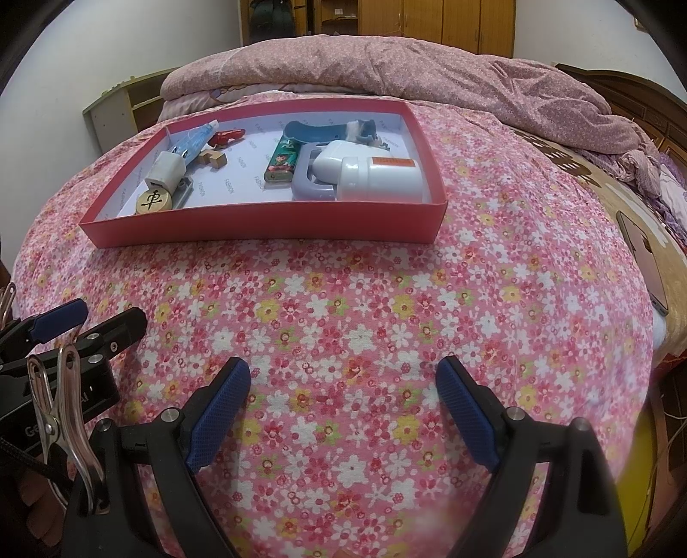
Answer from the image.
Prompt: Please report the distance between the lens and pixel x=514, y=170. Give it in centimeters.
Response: I'd estimate 18.9 centimetres.

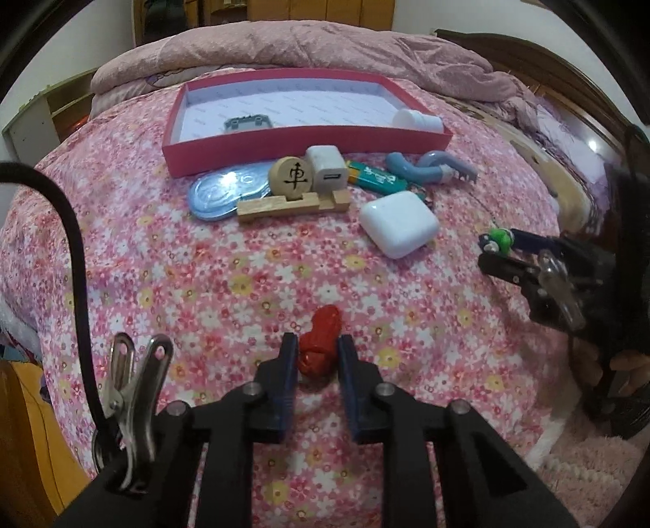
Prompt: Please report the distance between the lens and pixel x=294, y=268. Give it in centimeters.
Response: I'd estimate 14.3 centimetres.

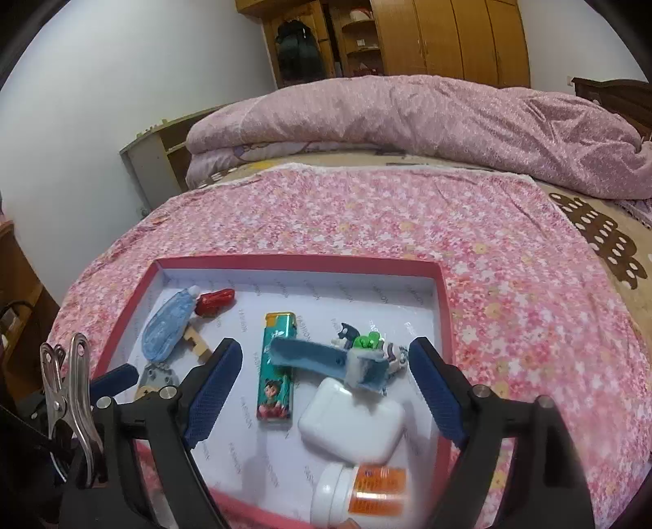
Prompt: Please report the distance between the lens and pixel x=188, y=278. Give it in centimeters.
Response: I'd estimate 23.5 centimetres.

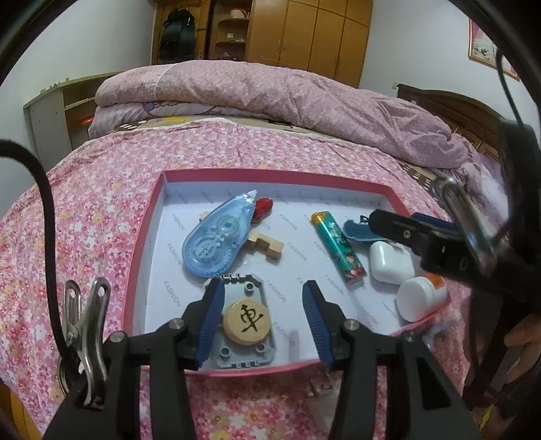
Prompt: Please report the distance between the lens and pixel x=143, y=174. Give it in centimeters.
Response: I'd estimate 24.1 centimetres.

